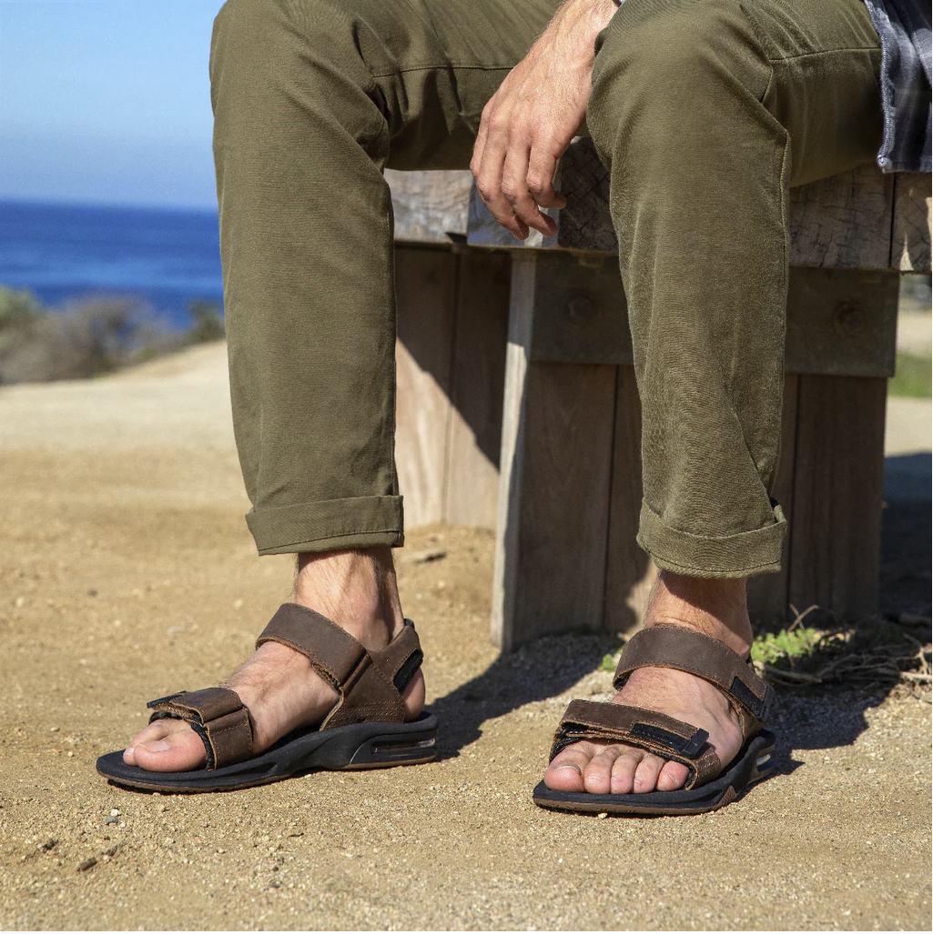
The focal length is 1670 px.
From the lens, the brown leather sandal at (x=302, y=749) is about 1.34 m away.
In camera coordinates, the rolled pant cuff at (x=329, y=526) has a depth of 1.36 m.
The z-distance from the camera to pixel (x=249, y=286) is 1.37 m.
